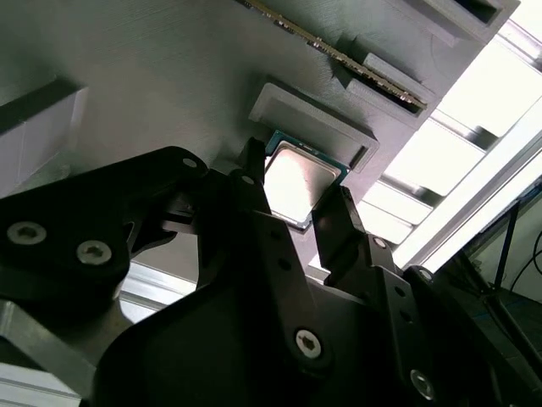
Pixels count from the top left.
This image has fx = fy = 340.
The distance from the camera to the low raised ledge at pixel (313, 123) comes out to 14.6 cm.
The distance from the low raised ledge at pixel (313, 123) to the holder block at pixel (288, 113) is 1.2 cm.
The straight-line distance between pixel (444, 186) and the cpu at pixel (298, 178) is 8.9 cm.
